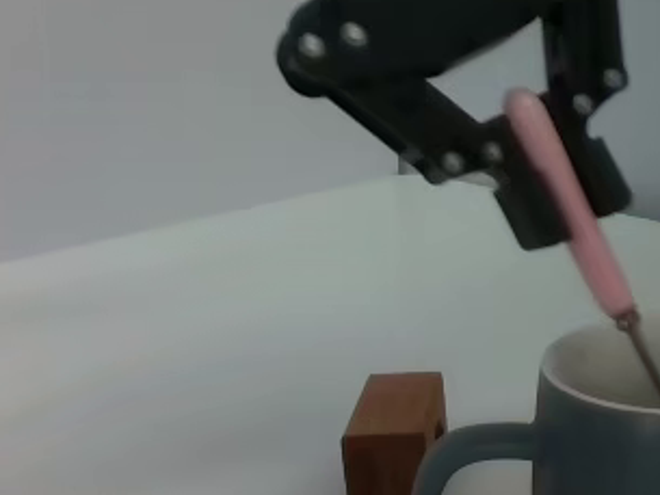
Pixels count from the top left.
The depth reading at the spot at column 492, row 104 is 946 mm.
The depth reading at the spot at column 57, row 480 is 532 mm.
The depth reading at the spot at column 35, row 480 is 535 mm.
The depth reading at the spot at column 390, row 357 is 626 mm.
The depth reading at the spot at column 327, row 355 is 640 mm.
